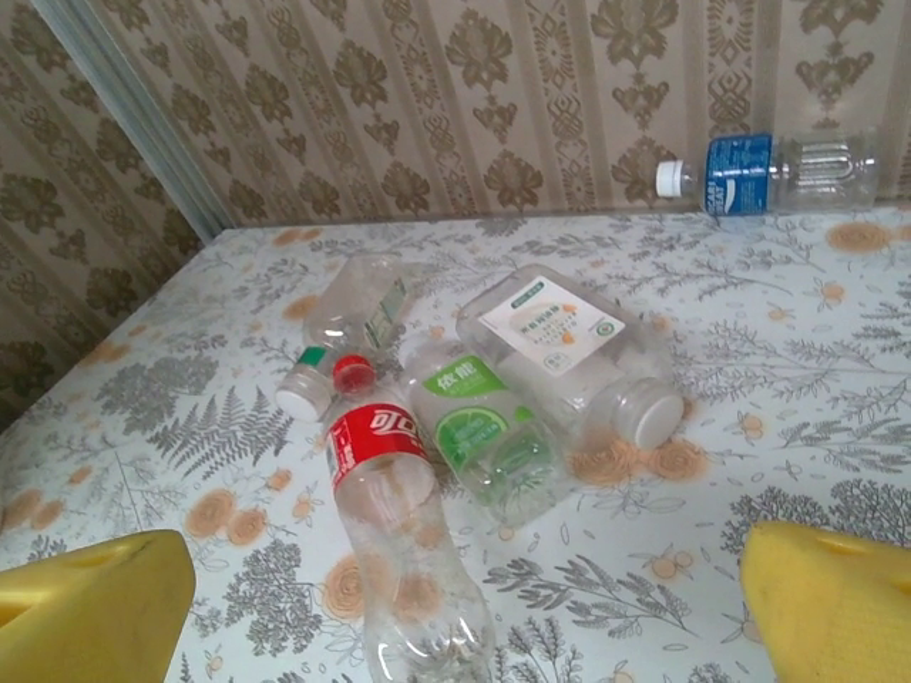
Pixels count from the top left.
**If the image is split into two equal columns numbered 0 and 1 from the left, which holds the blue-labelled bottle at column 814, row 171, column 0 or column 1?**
column 1

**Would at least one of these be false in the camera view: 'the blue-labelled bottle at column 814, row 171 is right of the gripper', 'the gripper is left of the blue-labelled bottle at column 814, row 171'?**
no

